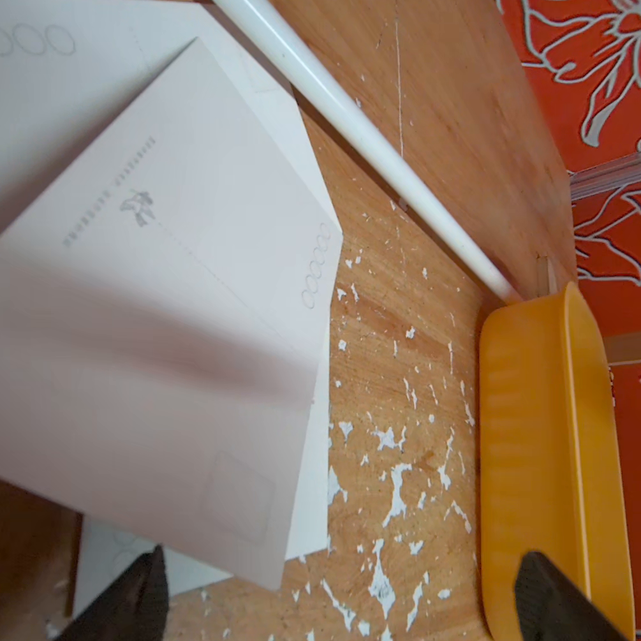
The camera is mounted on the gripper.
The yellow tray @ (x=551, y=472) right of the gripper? yes
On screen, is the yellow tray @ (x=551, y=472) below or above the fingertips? above
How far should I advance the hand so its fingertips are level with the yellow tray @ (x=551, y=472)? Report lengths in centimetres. 13.1 centimetres
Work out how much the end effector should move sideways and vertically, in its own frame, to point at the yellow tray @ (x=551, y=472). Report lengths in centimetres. right: 12.4 centimetres, down: 9.9 centimetres
